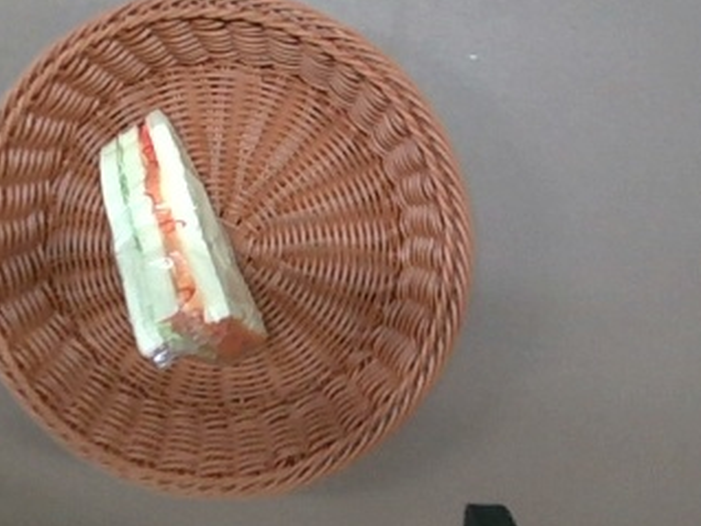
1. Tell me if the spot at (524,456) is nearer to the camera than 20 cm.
No.
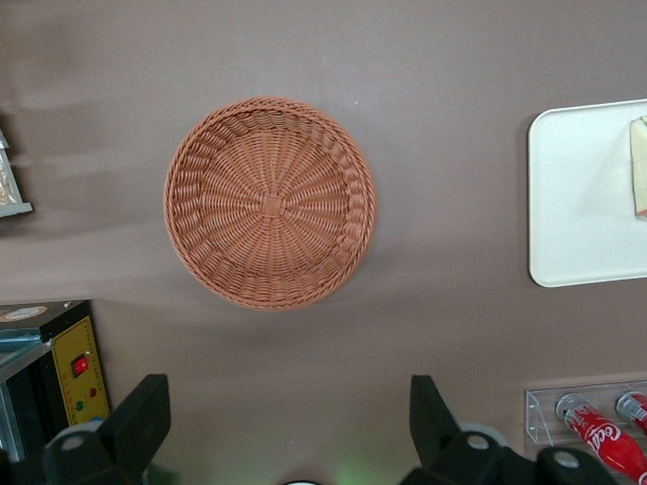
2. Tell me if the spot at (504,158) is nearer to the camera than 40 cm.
No.
